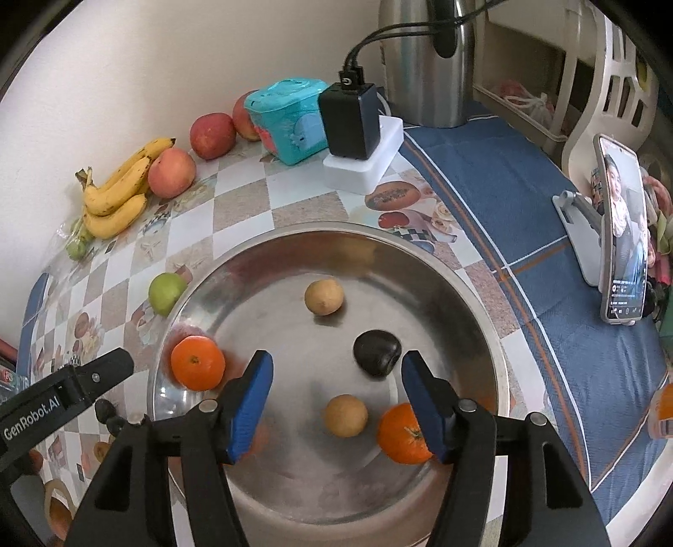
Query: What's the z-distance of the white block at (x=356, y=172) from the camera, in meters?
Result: around 0.209 m
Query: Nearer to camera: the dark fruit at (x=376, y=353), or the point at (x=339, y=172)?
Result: the dark fruit at (x=376, y=353)
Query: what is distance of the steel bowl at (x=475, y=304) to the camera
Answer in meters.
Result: around 0.132 m
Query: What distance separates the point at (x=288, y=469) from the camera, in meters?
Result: around 0.137 m
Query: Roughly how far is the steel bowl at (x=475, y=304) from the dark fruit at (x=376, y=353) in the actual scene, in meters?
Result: around 0.064 m
